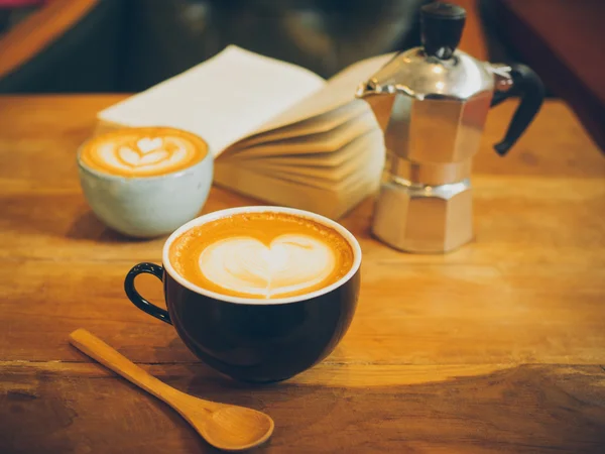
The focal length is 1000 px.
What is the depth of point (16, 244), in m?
0.758
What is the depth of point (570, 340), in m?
0.664
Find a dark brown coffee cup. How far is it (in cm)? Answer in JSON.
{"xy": [253, 320], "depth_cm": 55.2}
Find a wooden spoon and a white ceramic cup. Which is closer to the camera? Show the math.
Wooden spoon: pixel (191, 408), depth ≈ 58.7 cm
White ceramic cup: pixel (147, 198), depth ≈ 72.4 cm
Comparison: 58.7 < 72.4
Closer to the camera: wooden spoon
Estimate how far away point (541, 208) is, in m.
0.841
